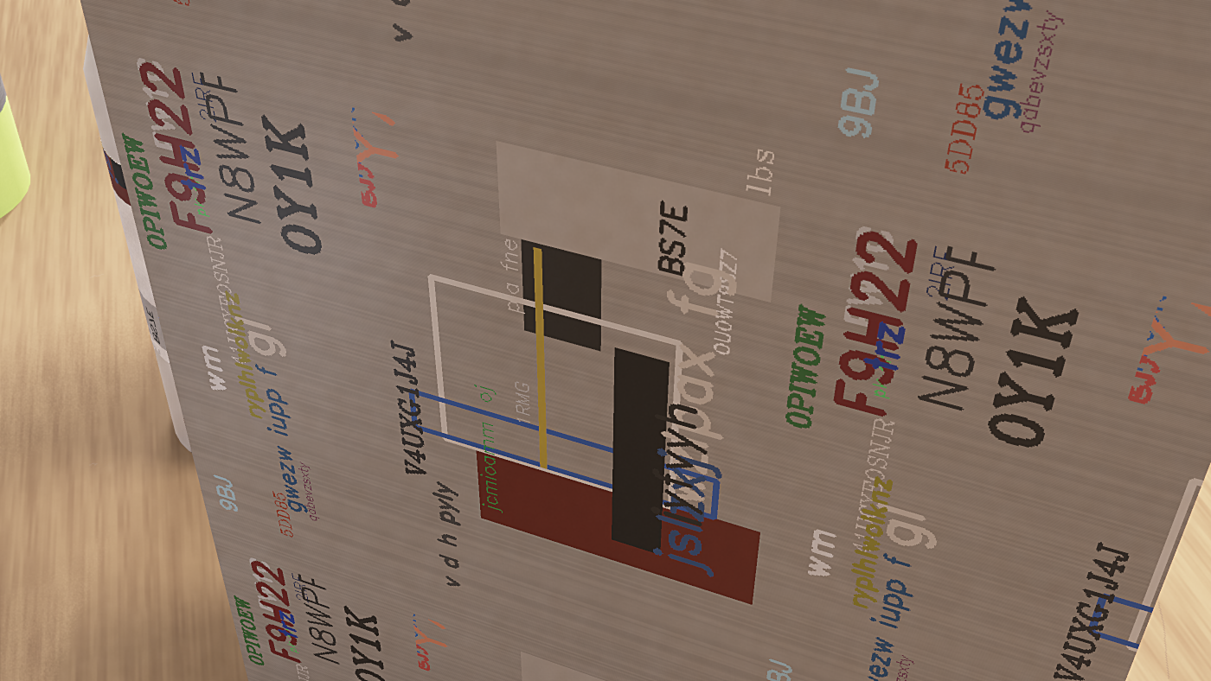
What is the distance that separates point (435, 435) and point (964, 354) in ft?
0.372

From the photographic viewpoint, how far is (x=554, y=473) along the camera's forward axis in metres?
0.282

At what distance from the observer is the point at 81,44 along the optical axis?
70.4 centimetres

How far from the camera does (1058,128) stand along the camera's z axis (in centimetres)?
19.7

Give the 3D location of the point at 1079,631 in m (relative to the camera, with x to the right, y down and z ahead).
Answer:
(0.085, 0.052, 0.252)

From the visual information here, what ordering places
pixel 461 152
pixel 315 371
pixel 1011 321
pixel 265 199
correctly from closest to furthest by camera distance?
pixel 1011 321 → pixel 461 152 → pixel 265 199 → pixel 315 371

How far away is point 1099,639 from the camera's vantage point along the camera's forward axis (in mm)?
251

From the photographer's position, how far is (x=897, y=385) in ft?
0.771

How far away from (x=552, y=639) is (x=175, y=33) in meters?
0.152

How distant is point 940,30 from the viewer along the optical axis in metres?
0.195

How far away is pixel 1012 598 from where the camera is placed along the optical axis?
9.98 inches

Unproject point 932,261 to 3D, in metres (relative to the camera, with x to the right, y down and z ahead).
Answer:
(0.050, -0.012, 0.218)

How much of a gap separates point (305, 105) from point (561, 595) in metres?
0.120

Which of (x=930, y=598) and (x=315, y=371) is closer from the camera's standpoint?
(x=930, y=598)

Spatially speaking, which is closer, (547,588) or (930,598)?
(930,598)

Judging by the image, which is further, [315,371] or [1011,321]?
[315,371]

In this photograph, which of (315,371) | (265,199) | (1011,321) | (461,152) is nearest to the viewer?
(1011,321)

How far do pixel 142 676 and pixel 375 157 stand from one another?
22.5 cm

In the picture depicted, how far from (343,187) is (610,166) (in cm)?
5.5

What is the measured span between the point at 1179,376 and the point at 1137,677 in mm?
229

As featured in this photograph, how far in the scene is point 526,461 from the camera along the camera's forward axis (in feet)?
0.931

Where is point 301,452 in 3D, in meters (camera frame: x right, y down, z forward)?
(-0.067, 0.025, 0.312)

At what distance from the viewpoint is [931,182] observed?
21.0 centimetres
